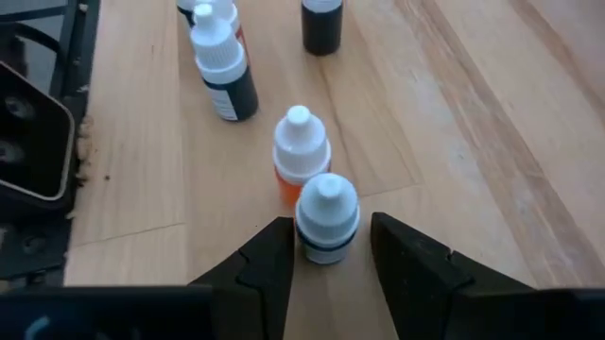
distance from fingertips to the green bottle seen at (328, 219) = 3 cm
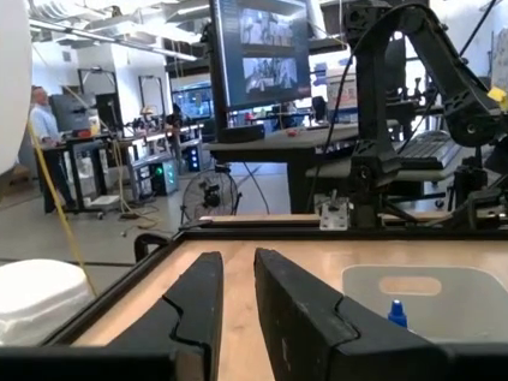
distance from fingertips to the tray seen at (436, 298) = 36 cm
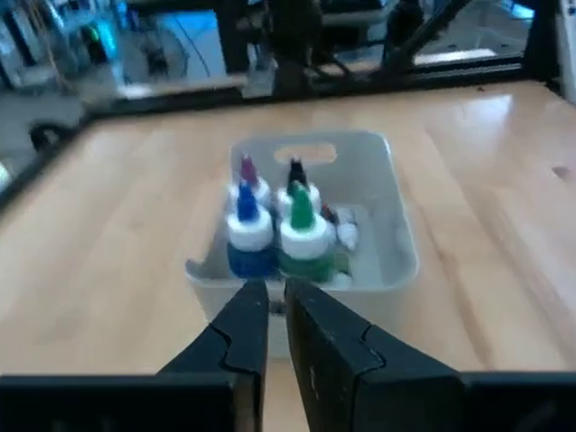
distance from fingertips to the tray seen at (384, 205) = 23 cm
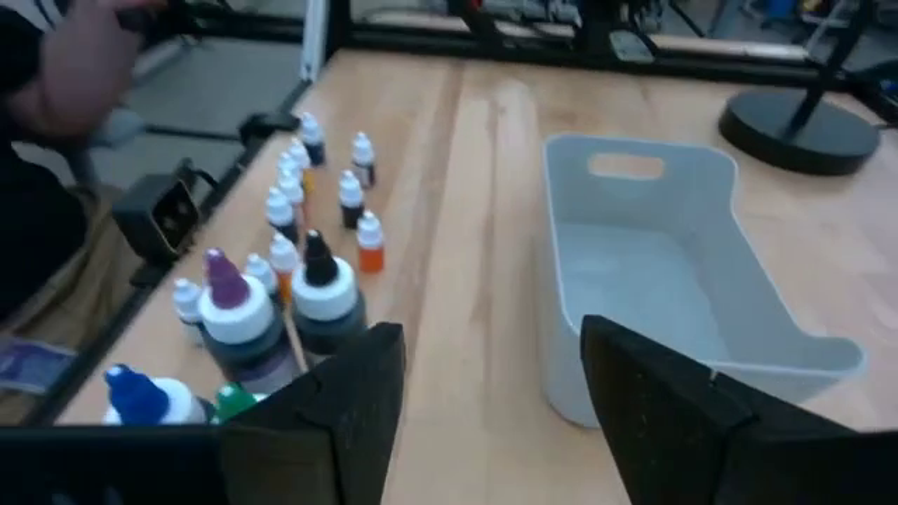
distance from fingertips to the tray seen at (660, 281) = 28 cm
